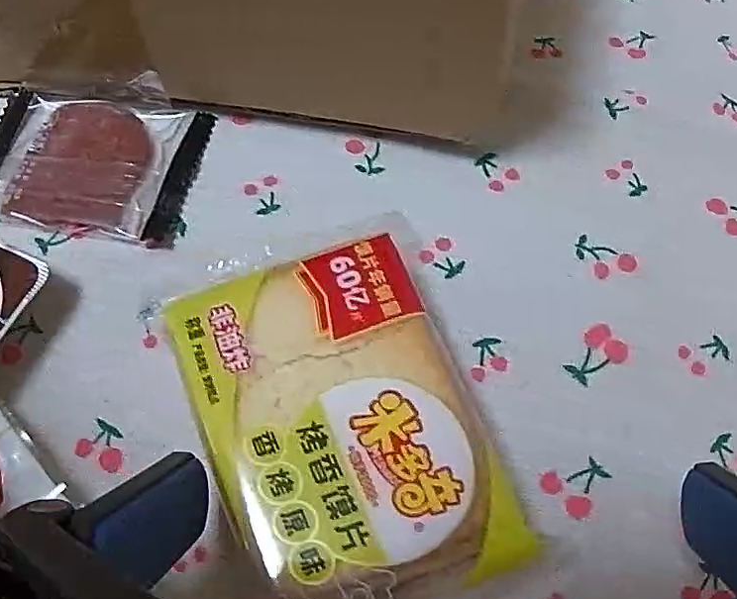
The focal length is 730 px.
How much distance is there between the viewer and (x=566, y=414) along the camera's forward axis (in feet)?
0.574

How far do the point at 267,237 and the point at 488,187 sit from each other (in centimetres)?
6.3

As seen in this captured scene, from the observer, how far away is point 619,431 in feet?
0.566

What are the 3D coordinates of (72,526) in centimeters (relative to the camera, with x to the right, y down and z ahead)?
(-4.2, 3.1, 9.3)

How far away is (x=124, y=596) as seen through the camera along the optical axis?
0.070 metres

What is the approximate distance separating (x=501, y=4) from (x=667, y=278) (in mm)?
88

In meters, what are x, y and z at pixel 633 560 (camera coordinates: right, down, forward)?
(0.061, 0.062, 0.158)

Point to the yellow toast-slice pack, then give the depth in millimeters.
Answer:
[352, 416], 156 millimeters

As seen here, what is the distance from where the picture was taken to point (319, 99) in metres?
0.201

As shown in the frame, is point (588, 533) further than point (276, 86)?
No

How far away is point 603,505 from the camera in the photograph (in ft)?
0.539

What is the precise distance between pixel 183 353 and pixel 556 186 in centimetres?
11.4

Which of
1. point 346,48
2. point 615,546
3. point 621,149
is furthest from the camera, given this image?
point 621,149

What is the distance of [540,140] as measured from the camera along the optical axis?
21.3 centimetres

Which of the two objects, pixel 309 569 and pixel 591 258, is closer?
pixel 309 569

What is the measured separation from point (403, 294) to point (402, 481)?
0.043 metres

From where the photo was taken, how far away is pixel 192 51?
0.193 m

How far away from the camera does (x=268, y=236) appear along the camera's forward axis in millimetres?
200
